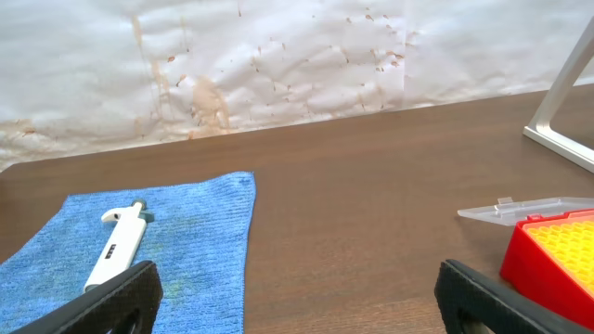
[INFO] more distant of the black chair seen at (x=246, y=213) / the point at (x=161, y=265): Not in the image.
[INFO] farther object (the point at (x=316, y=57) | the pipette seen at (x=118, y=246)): The point at (x=316, y=57).
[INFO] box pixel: (x=557, y=260)
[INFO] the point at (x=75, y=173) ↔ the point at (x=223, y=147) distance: 268 mm.
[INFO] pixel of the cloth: (x=200, y=231)
